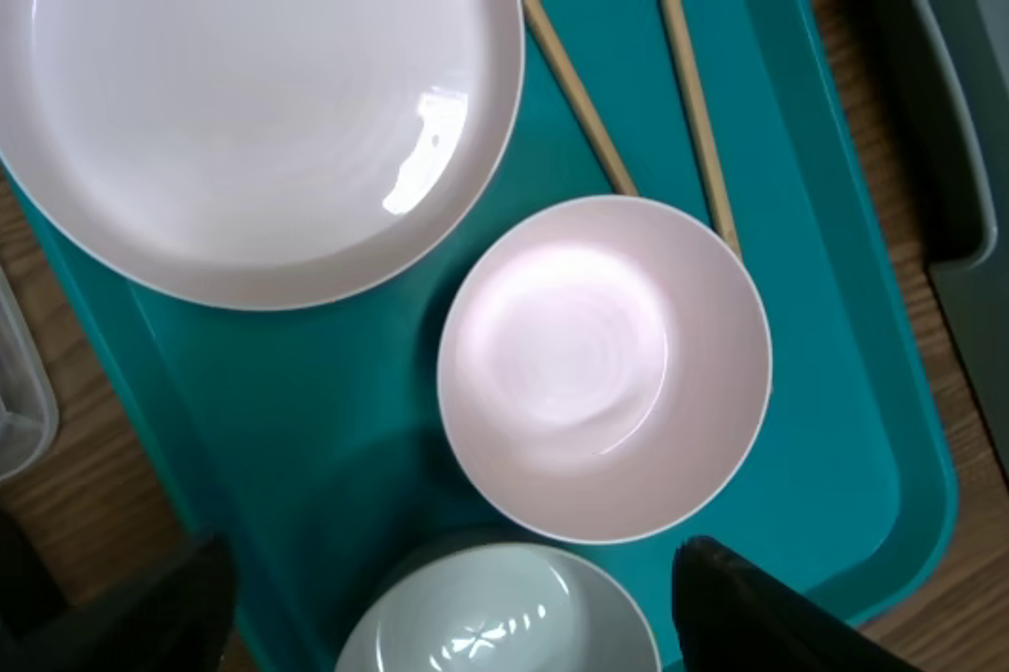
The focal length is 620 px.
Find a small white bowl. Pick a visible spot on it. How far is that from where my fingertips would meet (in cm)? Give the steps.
Where the fingertips would meet: at (452, 560), depth: about 9.5 cm
Small white bowl: at (604, 347), depth: about 25.1 cm
Forward = object depth - fingertip depth = 25.1 - 9.5 = 15.6 cm
Right of the fingertips: about 6.1 cm
Down from the fingertips: about -3.2 cm
Straight-line distance = sqrt(forward^2 + right^2 + down^2) = sqrt(15.6^2 + 6.1^2 + (-3.2)^2) = 17.1 cm
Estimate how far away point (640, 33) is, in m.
0.250
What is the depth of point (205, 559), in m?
0.085
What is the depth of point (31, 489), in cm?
23.2
